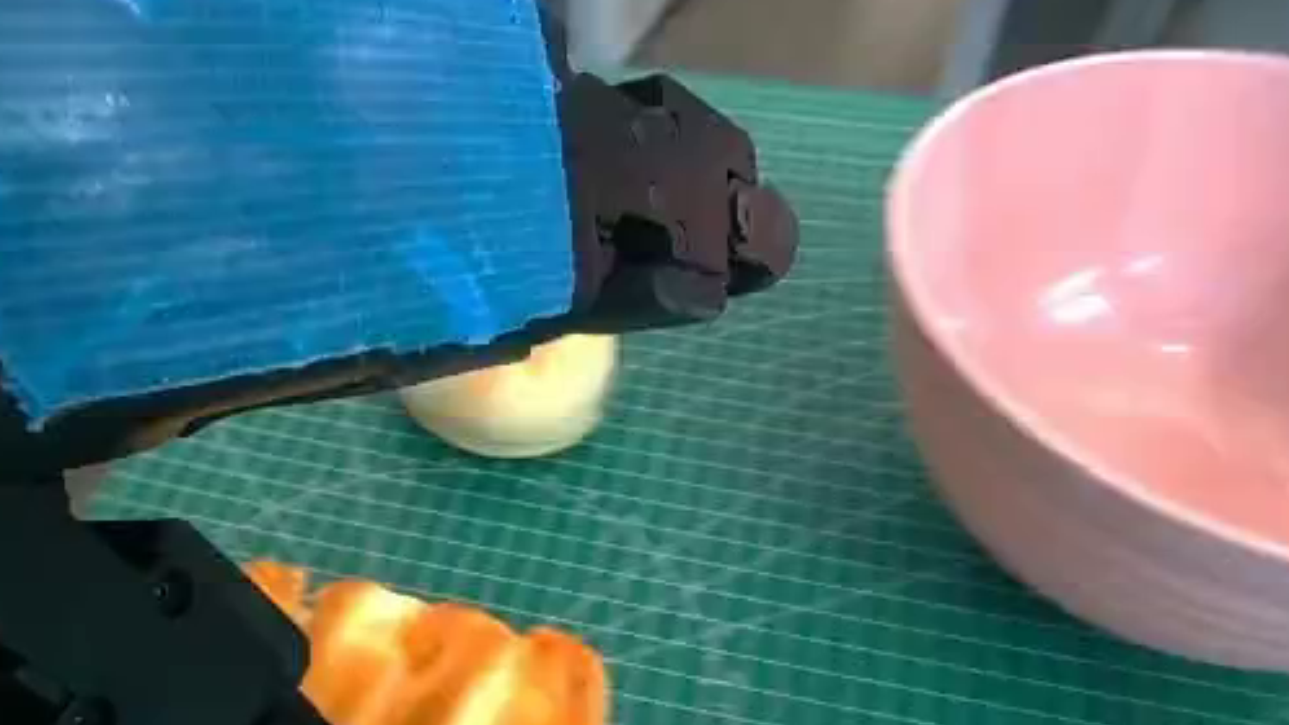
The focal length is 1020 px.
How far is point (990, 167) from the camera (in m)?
0.311
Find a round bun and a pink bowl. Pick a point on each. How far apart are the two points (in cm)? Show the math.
Round bun: pixel (511, 392), depth ≈ 30.2 cm
Pink bowl: pixel (1191, 332), depth ≈ 33.8 cm
Gap across the image ≈ 22.7 cm
Depth gap = 33.8 − 30.2 = 3.6 cm
Straight-line distance = √(gap across the image² + depth gap²) = √(22.7² + 3.6²) = 23.0 cm
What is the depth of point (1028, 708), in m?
0.271
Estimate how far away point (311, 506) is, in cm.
32.0
